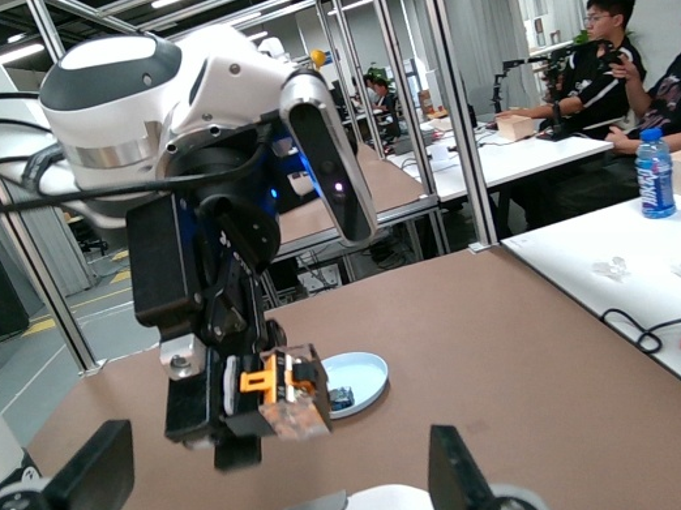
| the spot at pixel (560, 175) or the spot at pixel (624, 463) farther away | spot at pixel (560, 175) |
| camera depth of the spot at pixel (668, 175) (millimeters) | 1211 |
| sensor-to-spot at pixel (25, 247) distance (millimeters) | 1276 |
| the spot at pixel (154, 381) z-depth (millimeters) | 1193 |
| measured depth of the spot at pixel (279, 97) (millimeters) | 287 |
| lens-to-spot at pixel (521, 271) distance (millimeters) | 1181 |
